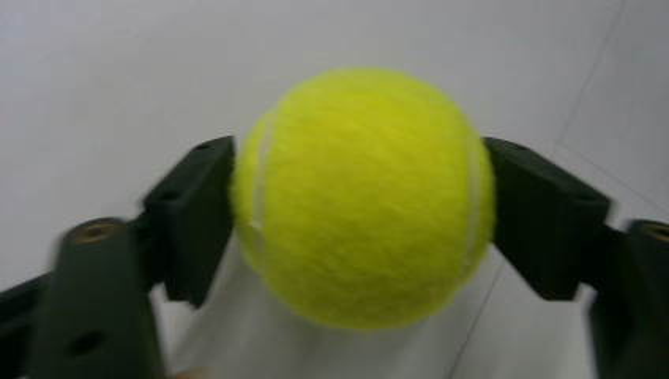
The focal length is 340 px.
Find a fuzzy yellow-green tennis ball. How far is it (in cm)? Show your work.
Pixel: (363, 196)
Endpoints: (232, 198), (493, 198)
Size in pixels = 493 - 232 = 261 px
True size ≈ 6.4 cm
Distance from the camera = focal length * true size / size in pixels = 340 * 6.4 / 261 = 8.3 cm
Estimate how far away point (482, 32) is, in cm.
16.9
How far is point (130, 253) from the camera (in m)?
0.065
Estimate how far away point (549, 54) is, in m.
0.170
